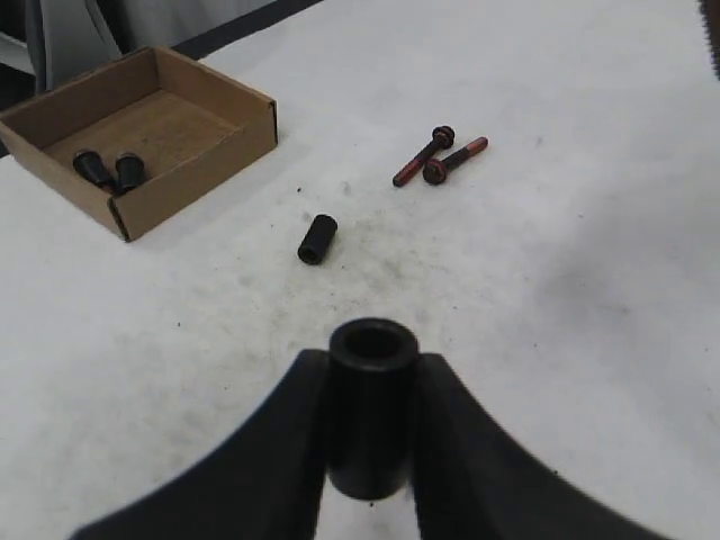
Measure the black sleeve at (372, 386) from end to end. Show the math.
True size ≈ 3.6 cm
Edge pixels: (371, 501), (374, 317)
Size in pixels = √((374 - 371)² + (501 - 317)²) = 184 px
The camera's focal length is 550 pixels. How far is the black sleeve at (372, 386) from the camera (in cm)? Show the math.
Depth = focal length · true size / size in pixels = 550 · 3.6 / 184 = 10.8 cm
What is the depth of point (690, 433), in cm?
28.4
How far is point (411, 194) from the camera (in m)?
0.421
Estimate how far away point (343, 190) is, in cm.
42.5
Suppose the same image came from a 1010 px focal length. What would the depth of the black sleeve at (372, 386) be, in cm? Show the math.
Depth = focal length · true size / size in pixels = 1010 · 3.6 / 184 = 19.8 cm
